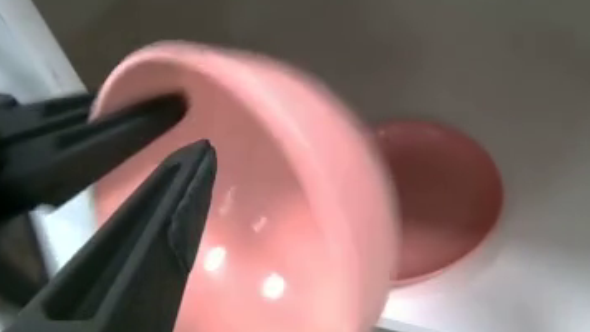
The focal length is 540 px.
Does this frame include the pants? no
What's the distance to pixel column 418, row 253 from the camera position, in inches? 14.5
